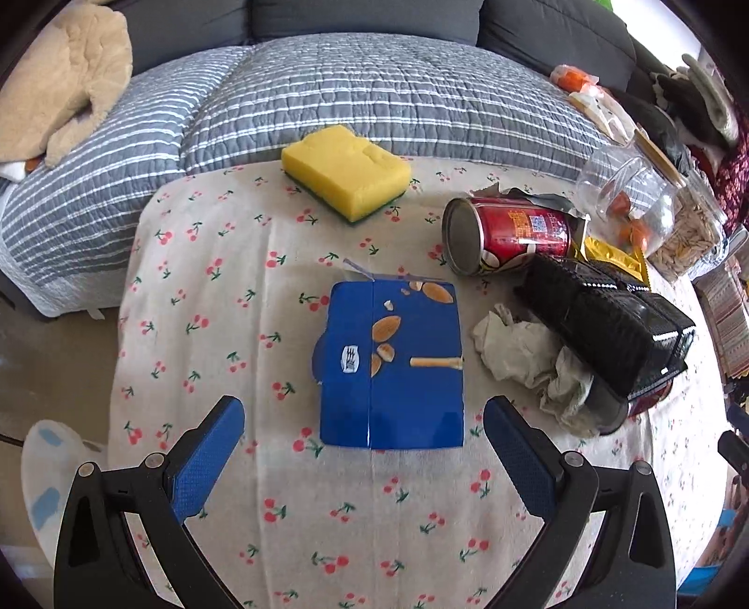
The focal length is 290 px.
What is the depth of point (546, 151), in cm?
24.4
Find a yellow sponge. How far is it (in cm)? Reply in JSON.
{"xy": [346, 171], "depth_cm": 17.7}
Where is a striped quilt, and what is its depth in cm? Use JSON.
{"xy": [327, 89], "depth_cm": 21.9}
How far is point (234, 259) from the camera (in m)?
0.18
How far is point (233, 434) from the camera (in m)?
0.09
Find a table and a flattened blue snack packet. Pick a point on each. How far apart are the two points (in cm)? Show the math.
Table: pixel (327, 530), depth ≈ 11.4 cm
Flattened blue snack packet: pixel (392, 366), depth ≈ 13.6 cm
Gap in the image plane ≈ 8.8 cm
Depth gap = 13.6 − 11.4 = 2.2 cm
Total distance = √(gap in the image plane² + depth gap²) = √(8.8² + 2.2²) = 9.1 cm
